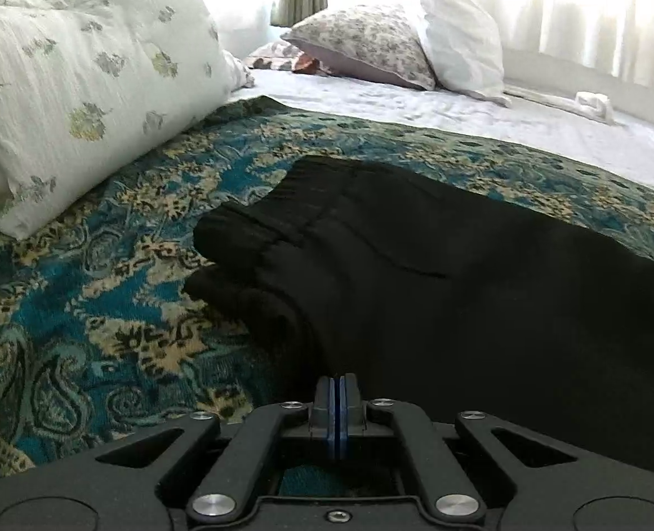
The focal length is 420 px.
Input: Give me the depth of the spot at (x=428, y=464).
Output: approximately 7.0 cm
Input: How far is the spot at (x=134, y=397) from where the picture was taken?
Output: approximately 17.8 cm
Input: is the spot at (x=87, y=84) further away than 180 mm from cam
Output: yes
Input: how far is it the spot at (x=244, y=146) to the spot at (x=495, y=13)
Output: approximately 142.0 cm
